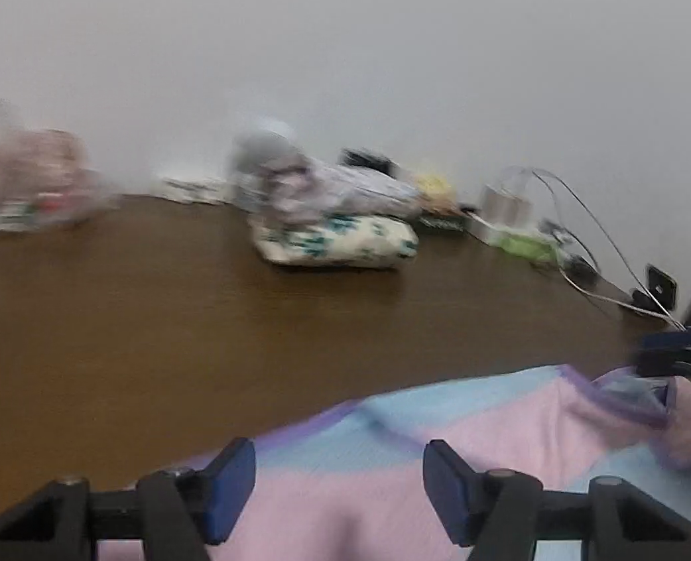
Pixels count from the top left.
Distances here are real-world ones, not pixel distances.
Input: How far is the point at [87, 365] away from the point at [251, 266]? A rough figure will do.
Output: 9 inches
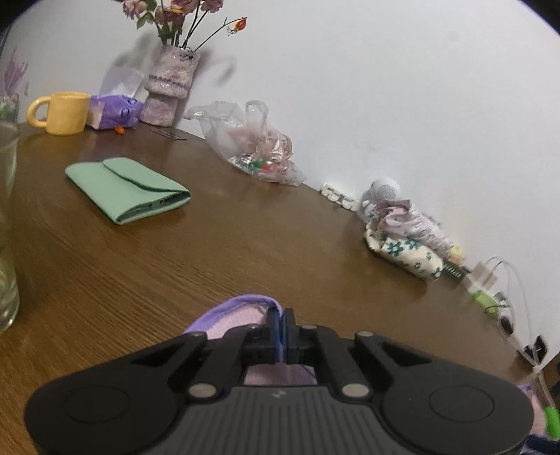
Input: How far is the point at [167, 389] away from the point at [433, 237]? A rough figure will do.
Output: 19 inches
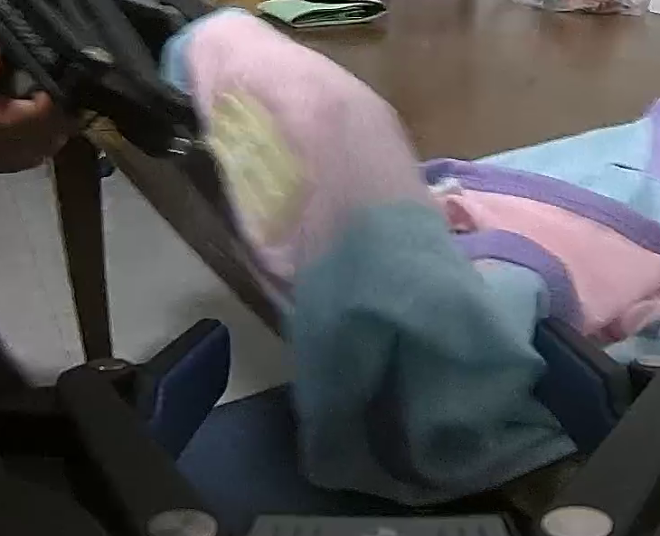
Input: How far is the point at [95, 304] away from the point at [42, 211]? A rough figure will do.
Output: 37 inches
